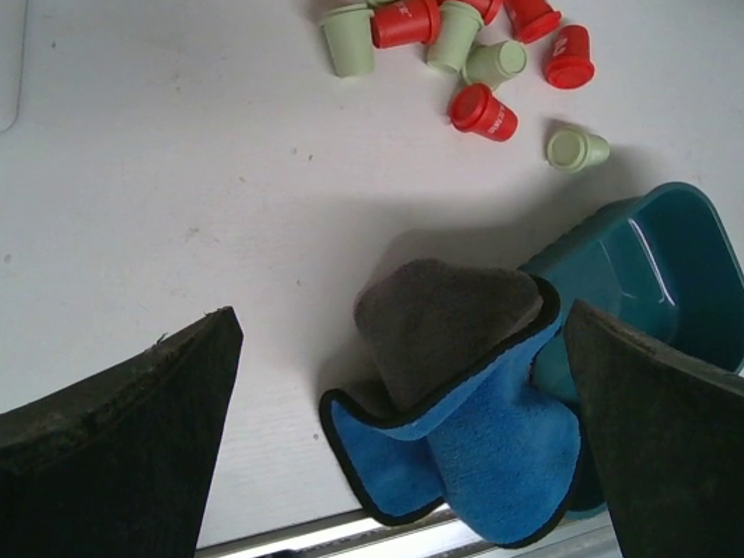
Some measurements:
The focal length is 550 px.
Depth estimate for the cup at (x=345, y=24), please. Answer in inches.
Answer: 13.7
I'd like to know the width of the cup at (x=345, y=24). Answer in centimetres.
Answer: 2.9
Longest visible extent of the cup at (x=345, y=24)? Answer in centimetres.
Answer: 4.3
